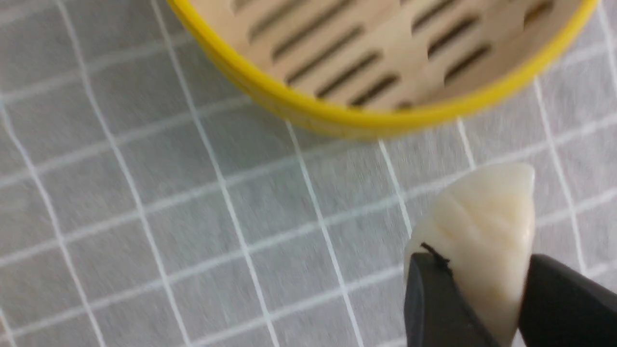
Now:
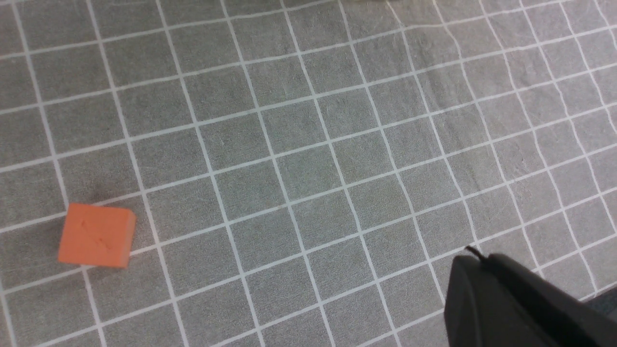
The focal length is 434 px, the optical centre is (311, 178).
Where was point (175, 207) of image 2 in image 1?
out of view
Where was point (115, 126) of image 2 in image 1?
out of view
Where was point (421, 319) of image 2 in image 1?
out of view
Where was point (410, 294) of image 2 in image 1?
out of view
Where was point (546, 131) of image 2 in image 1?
out of view
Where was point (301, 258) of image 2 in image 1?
out of view
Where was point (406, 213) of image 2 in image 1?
out of view
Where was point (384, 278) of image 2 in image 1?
out of view
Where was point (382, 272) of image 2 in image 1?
out of view
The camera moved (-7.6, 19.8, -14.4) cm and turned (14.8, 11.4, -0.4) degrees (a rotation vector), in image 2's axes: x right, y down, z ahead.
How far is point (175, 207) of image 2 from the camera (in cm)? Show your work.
Match in image 1: out of view, so can't triangulate
Depth by eye: about 31.7 cm
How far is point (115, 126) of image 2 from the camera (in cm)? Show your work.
Match in image 1: out of view, so can't triangulate
Depth by eye: about 31.4 cm
